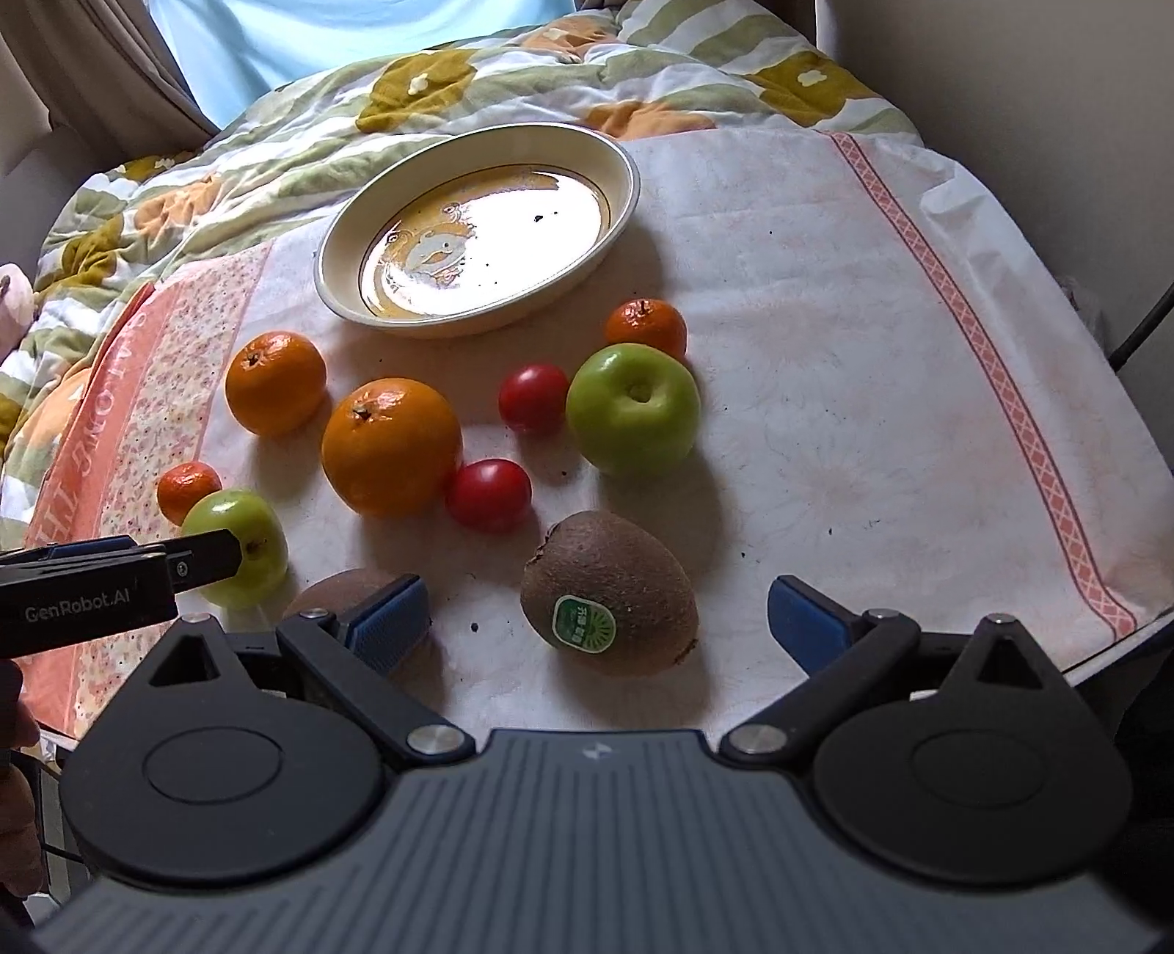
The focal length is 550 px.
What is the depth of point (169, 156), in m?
1.061
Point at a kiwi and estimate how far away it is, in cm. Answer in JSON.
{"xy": [610, 591], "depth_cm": 16.5}
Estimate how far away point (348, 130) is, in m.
0.818
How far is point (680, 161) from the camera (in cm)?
34.1
